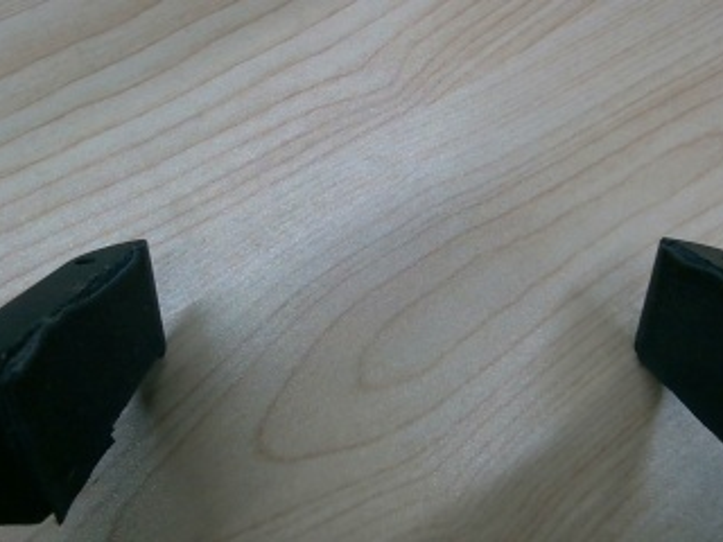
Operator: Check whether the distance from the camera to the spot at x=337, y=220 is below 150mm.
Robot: Yes
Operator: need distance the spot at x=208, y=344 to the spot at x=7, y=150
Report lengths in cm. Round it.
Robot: About 7cm
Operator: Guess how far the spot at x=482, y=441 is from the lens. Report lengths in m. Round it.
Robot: About 0.09m
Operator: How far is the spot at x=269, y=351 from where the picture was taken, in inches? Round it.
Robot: About 4in
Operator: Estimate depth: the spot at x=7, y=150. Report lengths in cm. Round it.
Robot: About 11cm
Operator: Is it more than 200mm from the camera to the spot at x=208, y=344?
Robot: No
